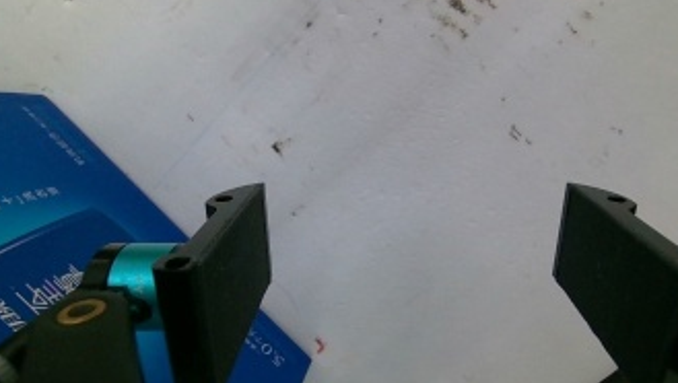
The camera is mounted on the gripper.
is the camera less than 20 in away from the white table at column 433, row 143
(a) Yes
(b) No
a
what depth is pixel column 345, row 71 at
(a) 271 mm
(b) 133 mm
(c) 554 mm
a
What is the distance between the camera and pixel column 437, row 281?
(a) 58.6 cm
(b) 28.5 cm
b
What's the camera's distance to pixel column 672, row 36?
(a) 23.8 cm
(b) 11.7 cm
a
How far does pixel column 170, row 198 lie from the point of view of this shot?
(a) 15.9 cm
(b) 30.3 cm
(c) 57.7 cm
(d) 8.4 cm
b
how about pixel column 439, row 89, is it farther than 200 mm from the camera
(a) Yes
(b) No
a
